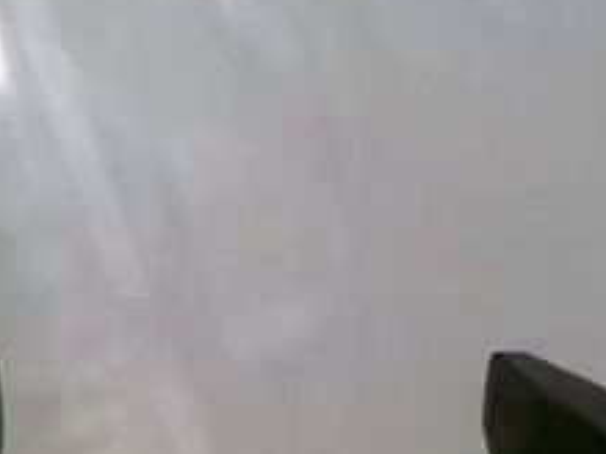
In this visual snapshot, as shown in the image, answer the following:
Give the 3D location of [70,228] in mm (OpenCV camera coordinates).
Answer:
(-56, 0, 210)

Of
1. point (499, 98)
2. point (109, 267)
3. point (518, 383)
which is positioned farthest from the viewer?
point (499, 98)

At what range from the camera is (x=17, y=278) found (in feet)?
0.669

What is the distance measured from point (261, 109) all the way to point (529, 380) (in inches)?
5.78

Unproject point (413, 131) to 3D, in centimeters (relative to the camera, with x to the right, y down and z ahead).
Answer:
(3.0, -2.7, 25.8)

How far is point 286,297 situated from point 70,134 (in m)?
0.072

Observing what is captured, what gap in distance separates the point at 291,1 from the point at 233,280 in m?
0.075

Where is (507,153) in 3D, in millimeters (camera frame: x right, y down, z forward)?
(58, -21, 274)

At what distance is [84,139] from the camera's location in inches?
8.30

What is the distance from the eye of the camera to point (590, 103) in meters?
0.289

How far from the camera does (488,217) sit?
0.270m

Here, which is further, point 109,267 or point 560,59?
point 560,59

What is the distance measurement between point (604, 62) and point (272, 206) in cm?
12.3

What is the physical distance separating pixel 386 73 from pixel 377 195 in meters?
0.034

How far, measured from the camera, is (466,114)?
10.49 inches

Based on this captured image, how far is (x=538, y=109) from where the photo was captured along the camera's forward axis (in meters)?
0.279

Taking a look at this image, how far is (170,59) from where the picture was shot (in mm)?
222

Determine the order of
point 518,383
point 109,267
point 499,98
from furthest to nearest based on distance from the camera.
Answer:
point 499,98 > point 109,267 > point 518,383

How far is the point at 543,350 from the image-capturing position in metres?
0.279

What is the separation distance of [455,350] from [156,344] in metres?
0.090

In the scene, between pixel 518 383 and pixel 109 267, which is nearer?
pixel 518 383

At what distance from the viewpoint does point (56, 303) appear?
20.8 centimetres
